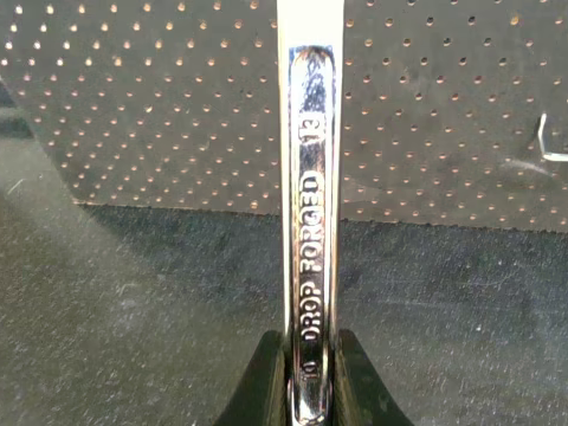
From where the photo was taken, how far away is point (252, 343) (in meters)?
0.309

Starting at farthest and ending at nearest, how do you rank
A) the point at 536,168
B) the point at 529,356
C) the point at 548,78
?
the point at 536,168 > the point at 529,356 > the point at 548,78

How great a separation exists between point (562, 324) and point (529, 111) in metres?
0.166

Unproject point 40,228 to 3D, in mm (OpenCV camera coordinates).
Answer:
(-258, 17, 415)

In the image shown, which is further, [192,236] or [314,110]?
[192,236]

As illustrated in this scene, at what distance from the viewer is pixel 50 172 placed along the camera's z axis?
47.3 cm

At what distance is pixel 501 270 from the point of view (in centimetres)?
32.3

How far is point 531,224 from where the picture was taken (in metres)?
0.338

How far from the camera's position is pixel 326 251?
3.20 inches

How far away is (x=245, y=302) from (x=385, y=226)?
0.150m

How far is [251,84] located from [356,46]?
0.085 m

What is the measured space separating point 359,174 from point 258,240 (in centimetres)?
11.5

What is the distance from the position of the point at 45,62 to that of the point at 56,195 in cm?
17.5

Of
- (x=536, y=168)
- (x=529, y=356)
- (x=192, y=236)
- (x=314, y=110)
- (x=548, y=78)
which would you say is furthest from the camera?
(x=192, y=236)

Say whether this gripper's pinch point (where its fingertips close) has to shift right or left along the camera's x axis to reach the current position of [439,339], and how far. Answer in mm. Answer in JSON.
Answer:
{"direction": "right", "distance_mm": 118}

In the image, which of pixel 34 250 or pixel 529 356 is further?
pixel 34 250

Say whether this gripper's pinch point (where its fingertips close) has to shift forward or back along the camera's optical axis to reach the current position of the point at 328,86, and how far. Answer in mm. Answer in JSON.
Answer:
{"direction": "back", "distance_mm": 23}

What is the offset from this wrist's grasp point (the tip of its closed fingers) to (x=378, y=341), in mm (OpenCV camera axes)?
(70, 65, 202)

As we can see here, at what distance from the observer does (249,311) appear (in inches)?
12.87

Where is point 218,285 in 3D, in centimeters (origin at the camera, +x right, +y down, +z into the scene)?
(-5.9, 6.5, 34.7)

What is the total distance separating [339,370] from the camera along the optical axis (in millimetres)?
81

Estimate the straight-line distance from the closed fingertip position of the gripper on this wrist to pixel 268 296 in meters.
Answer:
0.241

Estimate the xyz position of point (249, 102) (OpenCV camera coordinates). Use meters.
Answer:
(-0.028, -0.089, 0.310)

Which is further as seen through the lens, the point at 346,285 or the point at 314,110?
the point at 346,285

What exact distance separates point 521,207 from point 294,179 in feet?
1.067

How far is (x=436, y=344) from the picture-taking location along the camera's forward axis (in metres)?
0.291

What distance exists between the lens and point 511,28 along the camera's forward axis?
0.784ft
